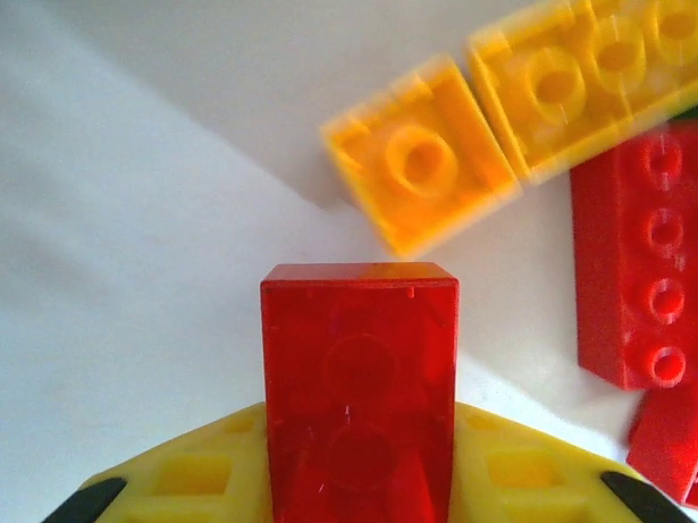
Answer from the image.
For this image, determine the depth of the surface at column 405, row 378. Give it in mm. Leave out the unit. 68
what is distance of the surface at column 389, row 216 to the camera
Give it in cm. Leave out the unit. 9.6
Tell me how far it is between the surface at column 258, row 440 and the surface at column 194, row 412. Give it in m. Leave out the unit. 0.051
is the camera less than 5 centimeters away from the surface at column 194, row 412 no
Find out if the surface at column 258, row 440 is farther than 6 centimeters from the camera yes
